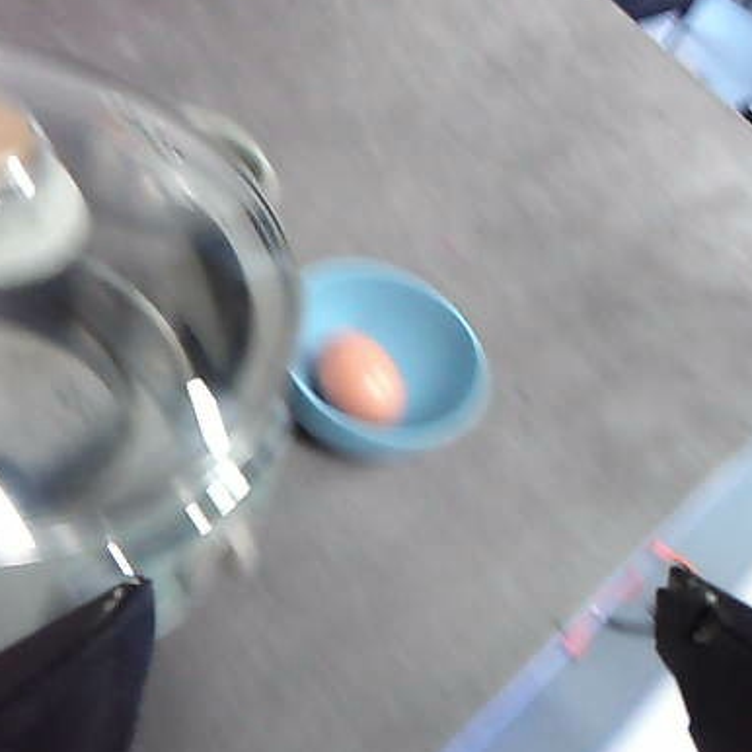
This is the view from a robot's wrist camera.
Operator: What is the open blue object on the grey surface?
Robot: It is a small blue bowl.
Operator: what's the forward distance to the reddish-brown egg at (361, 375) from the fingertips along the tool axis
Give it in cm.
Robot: 34.3 centimetres
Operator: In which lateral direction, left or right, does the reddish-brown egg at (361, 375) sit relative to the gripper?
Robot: left
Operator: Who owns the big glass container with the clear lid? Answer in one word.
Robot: Unknown
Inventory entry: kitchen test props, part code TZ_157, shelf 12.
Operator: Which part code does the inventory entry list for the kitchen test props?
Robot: Part code TZ_157
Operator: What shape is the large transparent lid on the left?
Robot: The lid is round.
